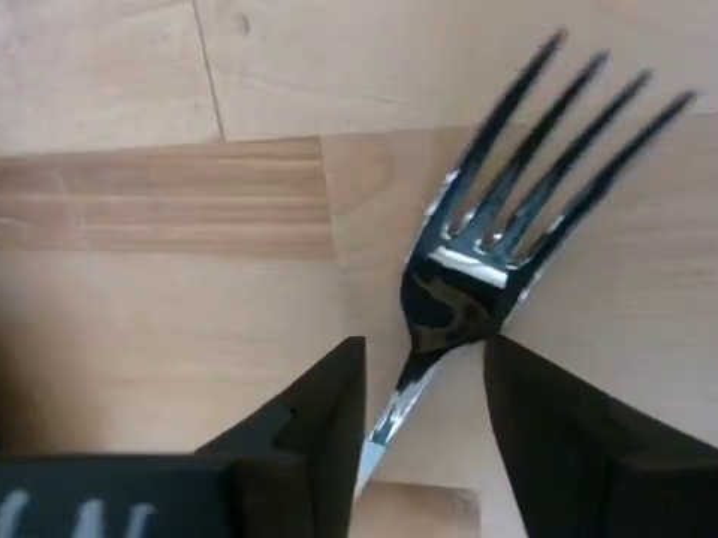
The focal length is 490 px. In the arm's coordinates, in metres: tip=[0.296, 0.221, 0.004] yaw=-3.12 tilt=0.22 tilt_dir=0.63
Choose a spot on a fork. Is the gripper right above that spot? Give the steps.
Fork: at (471, 274)
Where the gripper would land: (423, 352)
Offset right in the image ≈ 0.008 m
Offset up in the image ≈ 0.021 m
Image right, in the arm's axes = (cos(yaw), sin(yaw)) = (cos(-3.12), sin(-3.12)) = (-1.000, -0.022)
Image up, in the arm's axes = (-sin(yaw), cos(yaw)) = (0.022, -1.000)
Move = offset right · image right + offset up · image up = 0.008 · (-1.000, -0.022) + 0.021 · (0.022, -1.000) = (-0.008, -0.021) m
Target = tip + move = (0.296, 0.221) + (-0.008, -0.021) = (0.288, 0.200) m
Length of the move = √((-0.008)² + (-0.021)²) = 0.022 m
Lined up (within 0.02 m)? 0.022 ≥ 0.02, so no
